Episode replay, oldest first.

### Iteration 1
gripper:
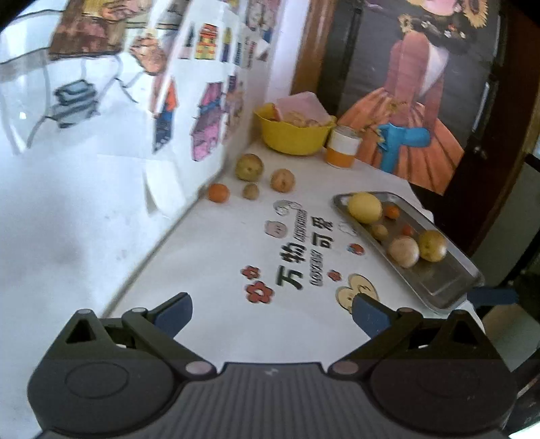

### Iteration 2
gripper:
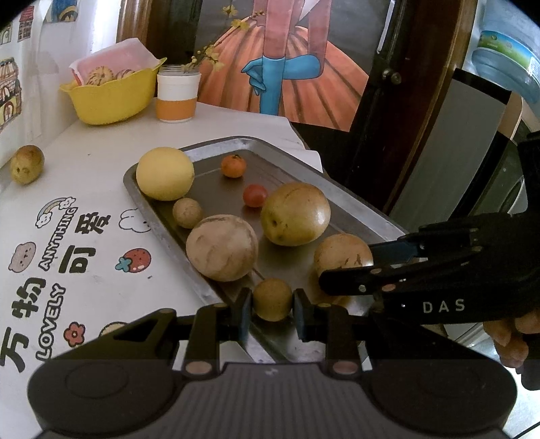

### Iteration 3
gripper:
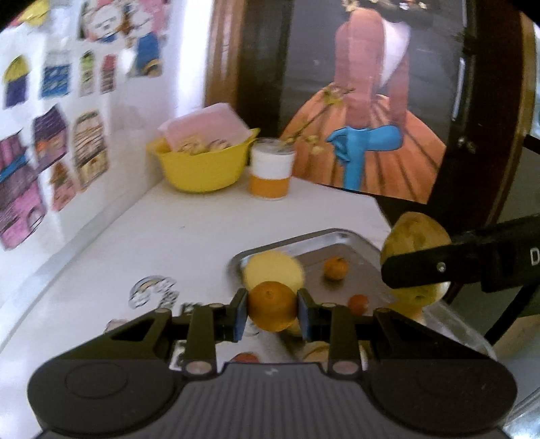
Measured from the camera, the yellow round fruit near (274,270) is 9.3 in away.
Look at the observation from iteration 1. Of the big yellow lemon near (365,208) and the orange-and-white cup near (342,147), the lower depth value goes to the big yellow lemon.
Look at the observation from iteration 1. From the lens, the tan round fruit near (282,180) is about 17.5 in away.
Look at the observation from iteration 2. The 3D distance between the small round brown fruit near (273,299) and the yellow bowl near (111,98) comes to 16.3 in.
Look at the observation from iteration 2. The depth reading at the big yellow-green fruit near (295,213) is 7.6 in.
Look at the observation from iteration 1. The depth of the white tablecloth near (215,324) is 8.9 in.
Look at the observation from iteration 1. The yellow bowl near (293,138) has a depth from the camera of 22.3 in.
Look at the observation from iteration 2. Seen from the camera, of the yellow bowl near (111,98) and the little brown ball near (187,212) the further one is the yellow bowl.
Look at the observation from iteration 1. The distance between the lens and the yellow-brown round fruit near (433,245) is 13.7 in.
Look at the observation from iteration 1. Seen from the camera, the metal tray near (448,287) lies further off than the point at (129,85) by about 6.9 in.
